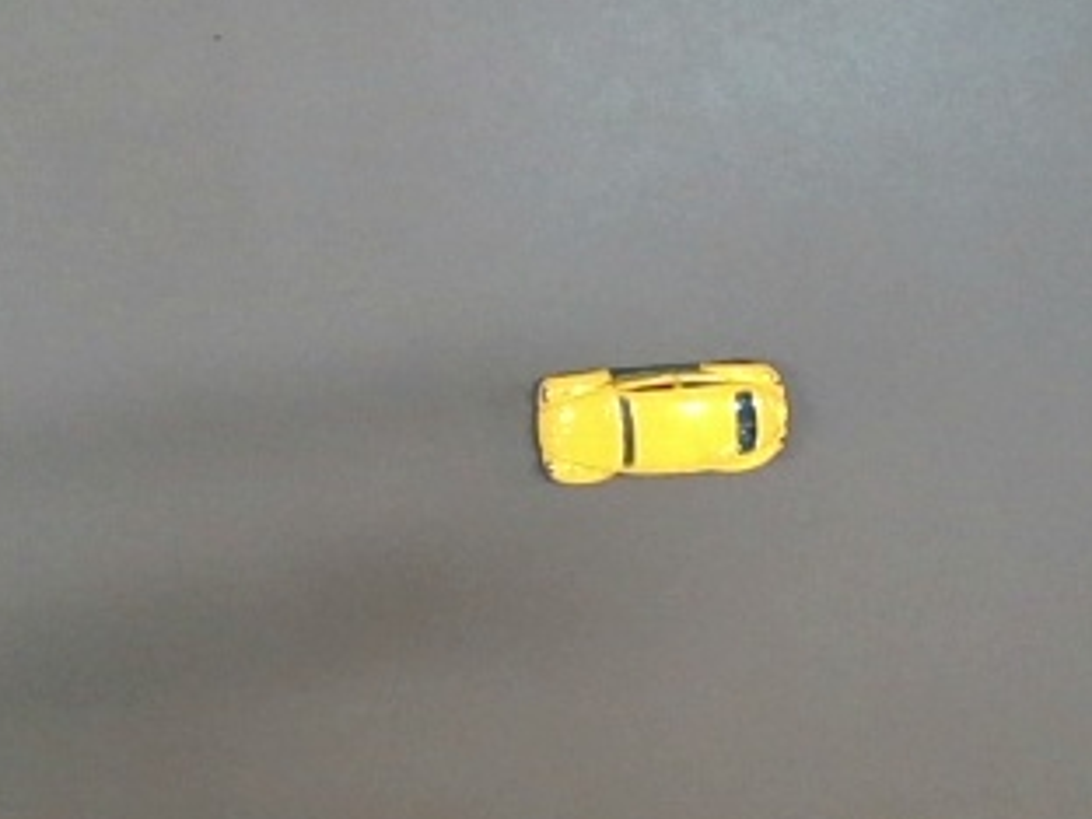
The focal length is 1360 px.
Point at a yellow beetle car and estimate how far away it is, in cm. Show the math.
Pixel: (701, 418)
Opposite edges: (537, 429), (785, 413)
Apparent size = √((785 - 537)² + (429 - 413)²) = 249 px
True size ≈ 10.6 cm
Depth = focal length × true size / apparent size = 1360 × 10.6 / 249 = 57.9 cm
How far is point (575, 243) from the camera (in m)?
0.593
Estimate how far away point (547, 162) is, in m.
0.589
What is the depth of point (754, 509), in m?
0.604
